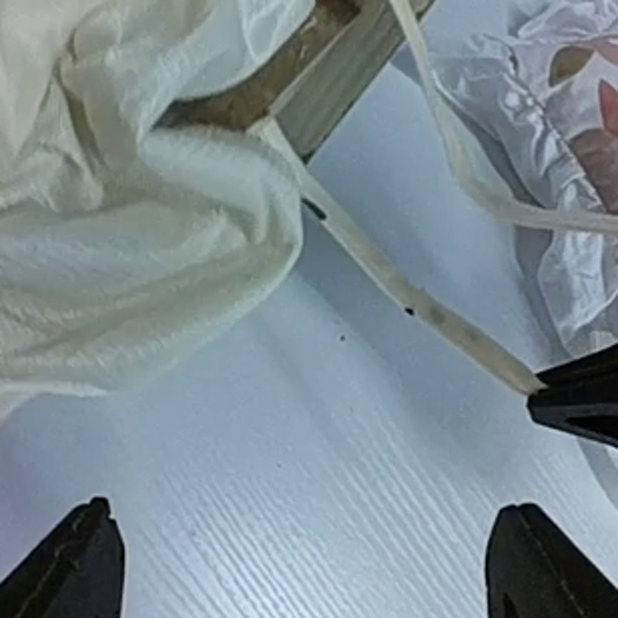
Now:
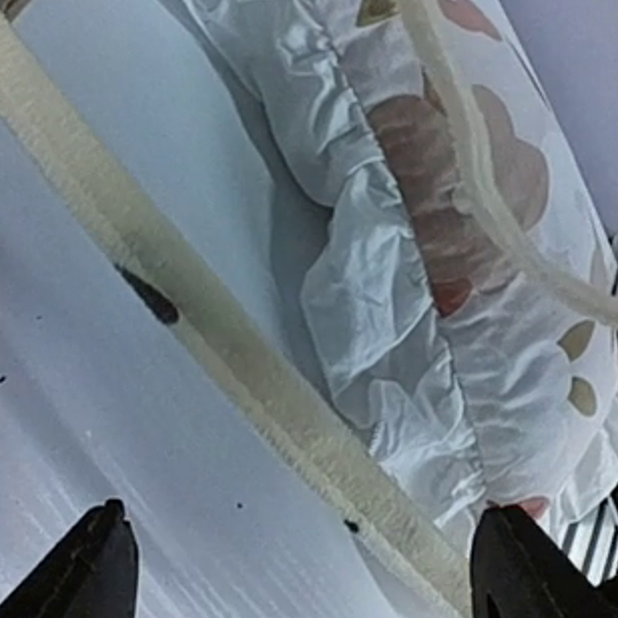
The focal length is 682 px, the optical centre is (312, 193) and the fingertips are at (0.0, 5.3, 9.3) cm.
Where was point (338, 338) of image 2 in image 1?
[563, 302]
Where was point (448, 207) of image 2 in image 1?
out of view
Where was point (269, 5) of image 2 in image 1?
[490, 81]
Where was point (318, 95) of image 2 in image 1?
[533, 136]
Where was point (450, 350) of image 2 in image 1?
out of view
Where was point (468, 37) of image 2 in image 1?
out of view
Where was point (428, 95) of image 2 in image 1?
[607, 126]
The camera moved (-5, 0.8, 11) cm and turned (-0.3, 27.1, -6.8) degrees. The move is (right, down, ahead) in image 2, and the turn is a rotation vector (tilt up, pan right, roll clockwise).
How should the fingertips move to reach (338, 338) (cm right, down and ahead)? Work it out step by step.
Same point in image 1: (563, 302)
Lens distortion: too large to triangulate
Depth ≈ 22.7 cm
Right of the camera = (x - centre x) · depth / focal length = (338 - 312) · 22.7 / 682 = 0.9 cm
Down from the camera = (y - centre y) · depth / focal length = (338 - 193) · 22.7 / 682 = 4.8 cm
From the fingertips = (right, down, depth) - fingertips = (0.9, 4.8, 22.7) - (0.0, 5.3, 9.3) = (0.9, -0.5, 13.4) cm
If I closed now, would that point be between the fingertips? no
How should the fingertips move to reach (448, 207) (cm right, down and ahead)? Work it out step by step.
Same point in image 1: out of view, so can't triangulate
Depth ≈ 23.5 cm
Right of the camera = (x - centre x) · depth / focal length = (448 - 312) · 23.5 / 682 = 4.7 cm
Down from the camera = (y - centre y) · depth / focal length = (207 - 193) · 23.5 / 682 = 0.5 cm
From the fingertips = (right, down, depth) - fingertips = (4.7, 0.5, 23.5) - (0.0, 5.3, 9.3) = (4.7, -4.8, 14.2) cm
If I closed now, would that point be between the fingertips? no
